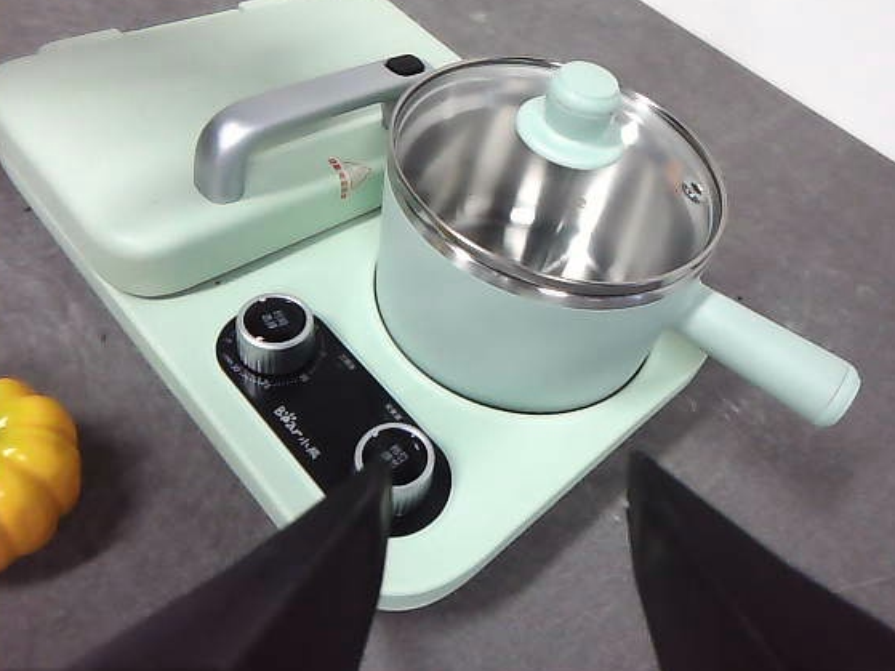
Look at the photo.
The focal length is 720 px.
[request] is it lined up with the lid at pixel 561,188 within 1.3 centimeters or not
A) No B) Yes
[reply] A
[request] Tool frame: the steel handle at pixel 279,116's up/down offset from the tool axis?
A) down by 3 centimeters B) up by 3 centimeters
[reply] B
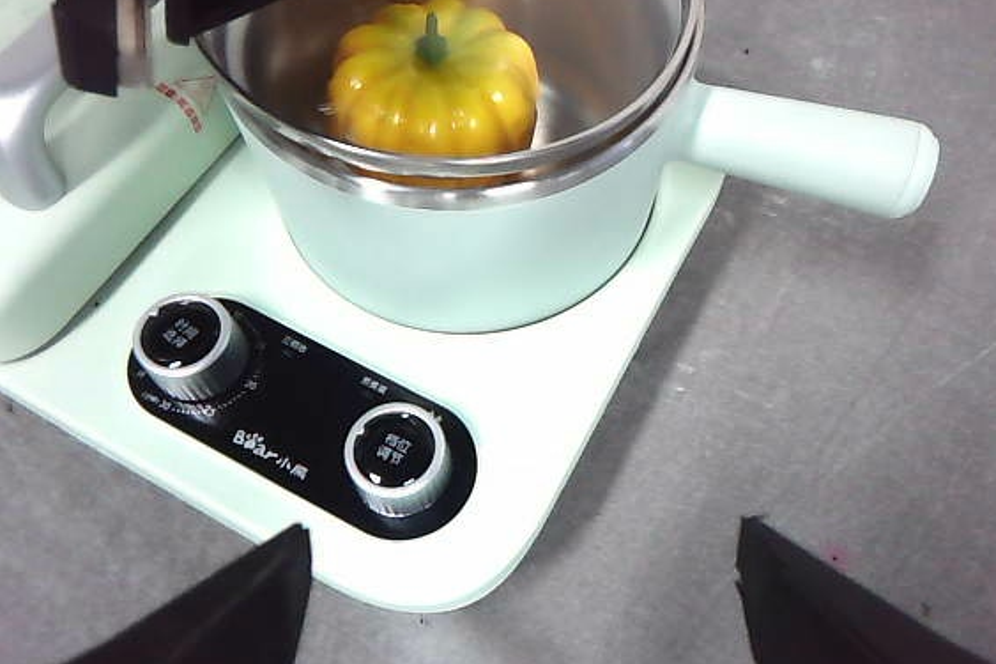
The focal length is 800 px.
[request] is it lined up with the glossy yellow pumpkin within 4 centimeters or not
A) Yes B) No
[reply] B
